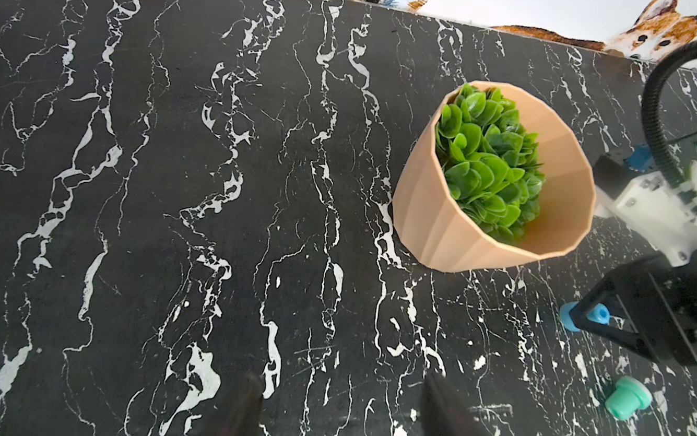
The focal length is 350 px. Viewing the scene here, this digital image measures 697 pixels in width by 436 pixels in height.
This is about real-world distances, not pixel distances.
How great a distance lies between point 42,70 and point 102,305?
214 mm

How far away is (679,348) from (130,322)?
378 mm

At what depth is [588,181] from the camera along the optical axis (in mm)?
265

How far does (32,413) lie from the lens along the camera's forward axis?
0.237m

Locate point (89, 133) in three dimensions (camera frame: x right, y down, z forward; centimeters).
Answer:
(-22.7, -6.9, 30.0)

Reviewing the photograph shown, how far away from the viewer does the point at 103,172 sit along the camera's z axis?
294 millimetres

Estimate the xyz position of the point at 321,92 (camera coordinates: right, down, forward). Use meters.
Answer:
(-0.030, -0.129, 0.376)

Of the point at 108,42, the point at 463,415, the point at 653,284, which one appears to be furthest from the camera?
the point at 108,42

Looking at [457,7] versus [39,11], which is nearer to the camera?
[39,11]

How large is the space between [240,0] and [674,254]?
1.504 ft

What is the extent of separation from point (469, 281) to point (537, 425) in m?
0.126

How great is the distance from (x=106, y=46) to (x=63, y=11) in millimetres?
56

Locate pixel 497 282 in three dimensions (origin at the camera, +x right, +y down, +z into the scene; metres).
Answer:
(0.148, 0.059, 0.356)

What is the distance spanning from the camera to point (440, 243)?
269mm

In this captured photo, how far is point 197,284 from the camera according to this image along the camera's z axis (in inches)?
11.25

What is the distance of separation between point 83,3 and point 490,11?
0.502 meters

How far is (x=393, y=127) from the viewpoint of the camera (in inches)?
15.17

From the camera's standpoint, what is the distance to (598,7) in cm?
49.2

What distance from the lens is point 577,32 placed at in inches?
20.80

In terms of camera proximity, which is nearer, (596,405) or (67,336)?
(67,336)

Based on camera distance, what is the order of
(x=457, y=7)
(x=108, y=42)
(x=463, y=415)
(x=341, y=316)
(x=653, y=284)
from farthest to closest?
(x=457, y=7) > (x=108, y=42) > (x=341, y=316) > (x=653, y=284) > (x=463, y=415)

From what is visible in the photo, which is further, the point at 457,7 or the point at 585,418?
the point at 457,7

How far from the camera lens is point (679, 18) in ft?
1.690
